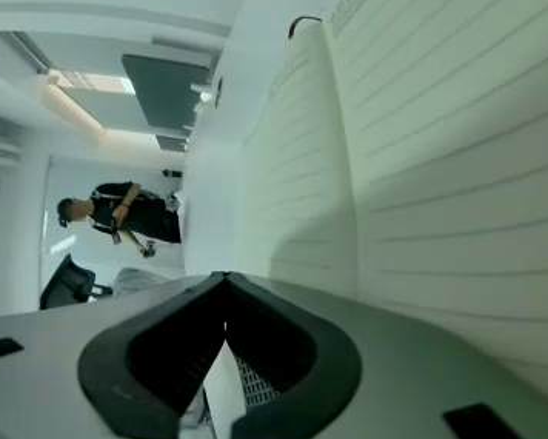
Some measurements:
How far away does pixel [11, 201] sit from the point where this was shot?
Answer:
Roughly 1.66 m.
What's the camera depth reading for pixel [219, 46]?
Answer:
Roughly 0.48 m.
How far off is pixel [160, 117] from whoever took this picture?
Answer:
Roughly 0.93 m.
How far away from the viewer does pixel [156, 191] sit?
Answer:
Roughly 2.36 m.
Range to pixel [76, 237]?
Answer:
Roughly 2.09 m.
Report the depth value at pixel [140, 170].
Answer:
Roughly 2.26 m.
